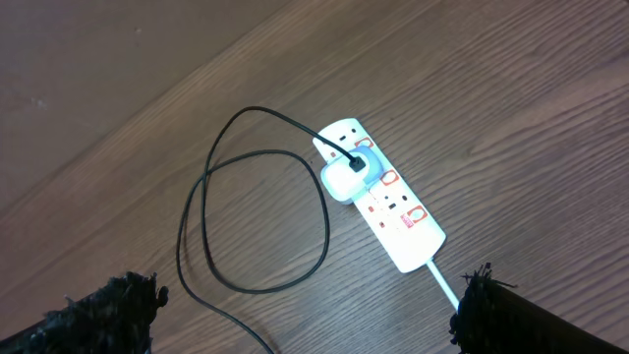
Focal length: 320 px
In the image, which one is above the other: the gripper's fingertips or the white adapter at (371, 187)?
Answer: the white adapter at (371, 187)
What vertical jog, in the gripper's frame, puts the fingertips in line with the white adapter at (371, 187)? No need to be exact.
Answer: down: 10 centimetres
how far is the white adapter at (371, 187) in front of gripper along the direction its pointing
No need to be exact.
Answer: roughly 27 centimetres
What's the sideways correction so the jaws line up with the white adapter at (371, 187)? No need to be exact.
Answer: right: 7 centimetres
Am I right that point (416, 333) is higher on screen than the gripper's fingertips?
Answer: no
